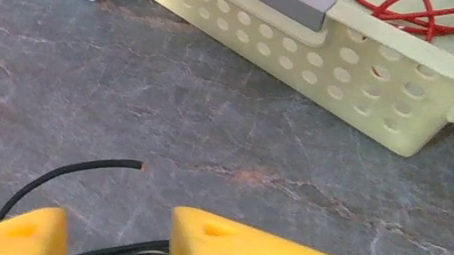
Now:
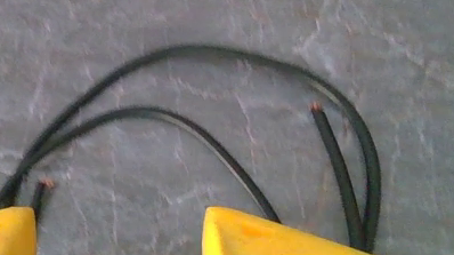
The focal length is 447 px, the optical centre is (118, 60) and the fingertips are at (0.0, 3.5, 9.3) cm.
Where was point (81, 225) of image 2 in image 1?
out of view
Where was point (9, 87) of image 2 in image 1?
[107, 207]
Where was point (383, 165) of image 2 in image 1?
out of view
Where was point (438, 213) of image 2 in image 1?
out of view
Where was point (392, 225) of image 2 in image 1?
out of view
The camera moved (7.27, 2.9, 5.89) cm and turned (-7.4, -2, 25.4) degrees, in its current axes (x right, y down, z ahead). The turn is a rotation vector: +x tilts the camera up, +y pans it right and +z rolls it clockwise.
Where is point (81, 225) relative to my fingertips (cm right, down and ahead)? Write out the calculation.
Match in image 1: out of view, so can't triangulate
Estimated depth ≈ 14.4 cm
Right of the camera = (x - centre x) * depth / focal length = (81 - 118) * 14.4 / 447 = -1.2 cm
Down from the camera = (y - centre y) * depth / focal length = (225 - 60) * 14.4 / 447 = 5.3 cm
Offset = (right, down, depth) - fingertips = (-1.2, 5.3, 14.4) - (0.0, 3.5, 9.3) = (-1.2, 1.8, 5.1) cm
Between the fingers? no
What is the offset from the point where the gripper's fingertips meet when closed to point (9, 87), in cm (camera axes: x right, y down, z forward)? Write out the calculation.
Match in image 1: (107, 207)
Lens distortion: small
With the camera's turn undone = (107, 207) rotated by (7.4, 2, -25.4) degrees = (172, 135)
Shift in x = 172 - 9 = 163 px
Pixels from centre = 172 - 118 = 54 px
Depth = (focal length * move right - pixels from centre * move ahead) / shift = (447 * 7.27 - 54 * 5.89) / 163 = (3249.69 - 318.06) / 163 = 2931.63 / 163 = 18.0 cm
Right of the camera = (x - centre x) * depth / focal length = (9 - 118) * 18.0 / 447 = -4.4 cm
Down from the camera = (y - centre y) * depth / focal length = (87 - 60) * 18.0 / 447 = 1.1 cm
Offset = (right, down, depth) - fingertips = (-4.4, 1.1, 18.0) - (0.0, 3.5, 9.3) = (-4.4, -2.4, 8.7) cm
Between the fingers? no
